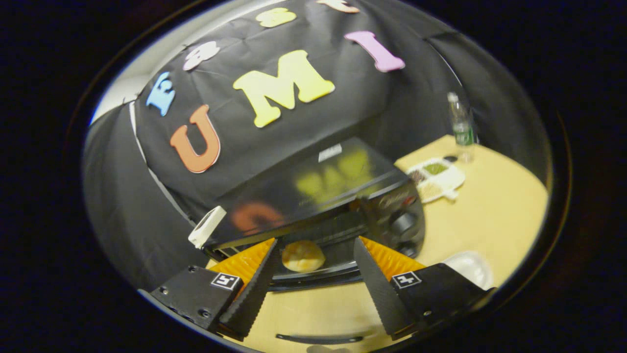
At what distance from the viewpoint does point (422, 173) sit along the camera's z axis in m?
0.38

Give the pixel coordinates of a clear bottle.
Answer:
[460,127]

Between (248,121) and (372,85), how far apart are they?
52.2 cm

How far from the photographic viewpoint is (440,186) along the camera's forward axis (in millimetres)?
309

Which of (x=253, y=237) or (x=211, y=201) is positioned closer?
(x=253, y=237)

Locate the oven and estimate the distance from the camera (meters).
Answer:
(313, 201), 0.180 meters

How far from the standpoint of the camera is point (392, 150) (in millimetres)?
577

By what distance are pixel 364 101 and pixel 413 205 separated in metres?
0.52

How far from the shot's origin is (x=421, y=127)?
0.53 meters

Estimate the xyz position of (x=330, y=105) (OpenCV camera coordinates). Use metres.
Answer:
(0.065, -0.318, 0.524)

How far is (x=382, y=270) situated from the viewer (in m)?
0.08

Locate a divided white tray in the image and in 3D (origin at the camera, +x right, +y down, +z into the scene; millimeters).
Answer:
(436, 179), at (341, -2, 336)

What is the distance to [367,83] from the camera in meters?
0.47

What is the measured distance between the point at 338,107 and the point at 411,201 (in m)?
0.51

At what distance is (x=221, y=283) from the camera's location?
0.186 feet

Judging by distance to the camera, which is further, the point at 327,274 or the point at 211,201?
the point at 211,201

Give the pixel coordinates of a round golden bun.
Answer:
(303,256)

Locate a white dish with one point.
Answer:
(470, 266)

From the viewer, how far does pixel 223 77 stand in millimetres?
444

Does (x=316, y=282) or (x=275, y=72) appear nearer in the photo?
(x=316, y=282)

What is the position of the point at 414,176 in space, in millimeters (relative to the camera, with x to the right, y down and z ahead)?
(299, -10, 396)

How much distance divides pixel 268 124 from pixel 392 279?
2.045 ft
